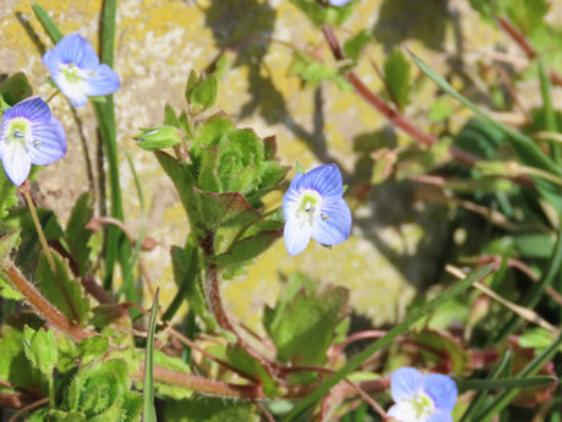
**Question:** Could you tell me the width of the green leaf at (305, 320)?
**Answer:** 0.010 metres

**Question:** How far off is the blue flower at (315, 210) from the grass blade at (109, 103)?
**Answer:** 0.031 metres

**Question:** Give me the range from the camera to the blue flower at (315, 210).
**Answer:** 0.152 metres

